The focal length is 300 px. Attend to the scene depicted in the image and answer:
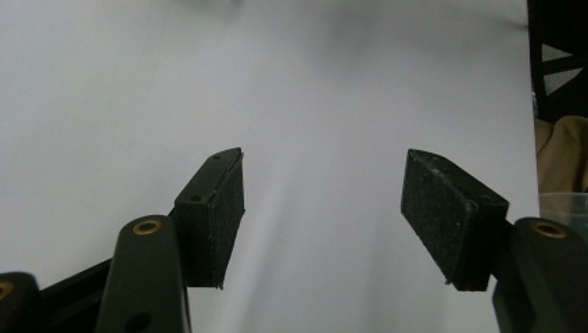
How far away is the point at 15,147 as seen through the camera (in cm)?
17.8

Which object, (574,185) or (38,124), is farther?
(574,185)

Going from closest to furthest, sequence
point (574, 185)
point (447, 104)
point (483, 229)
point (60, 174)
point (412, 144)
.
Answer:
point (483, 229), point (60, 174), point (412, 144), point (447, 104), point (574, 185)

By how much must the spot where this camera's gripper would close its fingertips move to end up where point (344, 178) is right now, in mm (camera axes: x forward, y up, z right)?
(91, -2, 25)

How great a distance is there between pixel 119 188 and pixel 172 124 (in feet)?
0.172

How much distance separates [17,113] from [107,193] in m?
0.083

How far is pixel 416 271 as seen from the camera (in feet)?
0.600

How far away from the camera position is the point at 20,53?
20.7 cm

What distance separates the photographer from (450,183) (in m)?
0.079

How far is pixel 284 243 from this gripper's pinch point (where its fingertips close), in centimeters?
7.8

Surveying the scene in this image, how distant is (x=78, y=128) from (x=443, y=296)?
0.815 feet

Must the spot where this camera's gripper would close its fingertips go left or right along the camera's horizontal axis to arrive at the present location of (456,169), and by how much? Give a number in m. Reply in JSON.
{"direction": "right", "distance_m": 0.037}

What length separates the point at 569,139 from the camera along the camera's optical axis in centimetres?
29.6

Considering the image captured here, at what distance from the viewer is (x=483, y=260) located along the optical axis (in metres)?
0.074

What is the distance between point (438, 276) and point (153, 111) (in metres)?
0.213

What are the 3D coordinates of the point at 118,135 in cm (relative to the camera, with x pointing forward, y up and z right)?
(19.2, 2.0, -11.2)

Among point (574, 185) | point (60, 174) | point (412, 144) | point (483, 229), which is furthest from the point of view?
point (574, 185)

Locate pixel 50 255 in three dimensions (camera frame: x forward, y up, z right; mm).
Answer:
(156, -47, -127)

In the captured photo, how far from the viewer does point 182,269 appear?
0.192ft

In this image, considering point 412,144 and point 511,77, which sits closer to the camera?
point 412,144

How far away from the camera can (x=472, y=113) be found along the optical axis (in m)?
0.251

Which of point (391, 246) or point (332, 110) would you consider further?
point (332, 110)

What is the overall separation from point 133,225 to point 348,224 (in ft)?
0.467

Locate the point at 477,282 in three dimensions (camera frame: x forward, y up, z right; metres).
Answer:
(0.076, -0.030, 0.047)

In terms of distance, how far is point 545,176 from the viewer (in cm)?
27.2

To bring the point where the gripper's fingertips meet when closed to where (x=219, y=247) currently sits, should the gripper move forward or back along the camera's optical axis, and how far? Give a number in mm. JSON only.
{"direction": "back", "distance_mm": 35}

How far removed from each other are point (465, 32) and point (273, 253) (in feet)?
0.940
